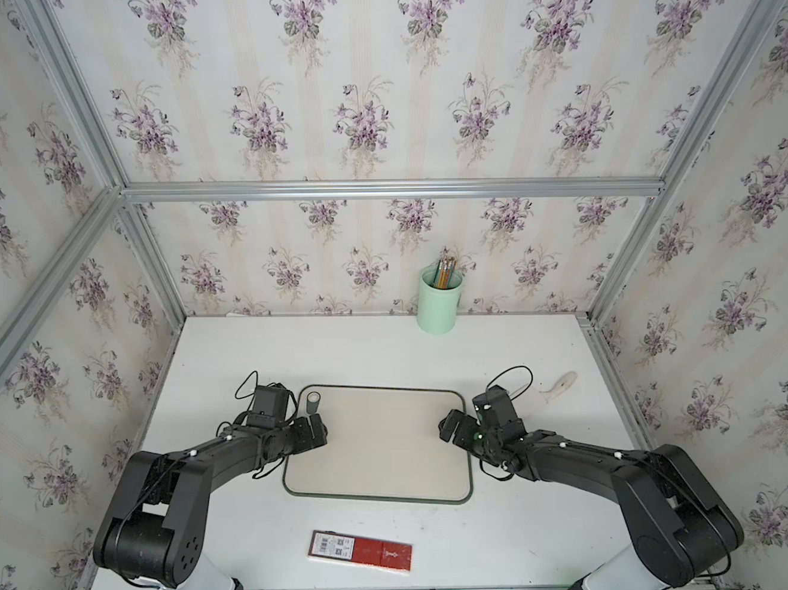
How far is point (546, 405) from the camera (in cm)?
104.3
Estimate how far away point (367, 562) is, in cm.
80.6
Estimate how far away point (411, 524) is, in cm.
86.5
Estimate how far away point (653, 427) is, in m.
1.051
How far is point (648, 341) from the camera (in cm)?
107.5
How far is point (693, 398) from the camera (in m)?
0.937
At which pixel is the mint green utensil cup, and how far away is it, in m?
(437, 307), 1.140 m
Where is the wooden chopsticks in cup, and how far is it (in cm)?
(445, 267), 110.7 cm
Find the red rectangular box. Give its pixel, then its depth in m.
(381, 553), 0.812 m
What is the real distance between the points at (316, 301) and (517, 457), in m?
0.743
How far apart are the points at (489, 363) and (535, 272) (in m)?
0.291
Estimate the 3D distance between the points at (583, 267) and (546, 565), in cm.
75.2
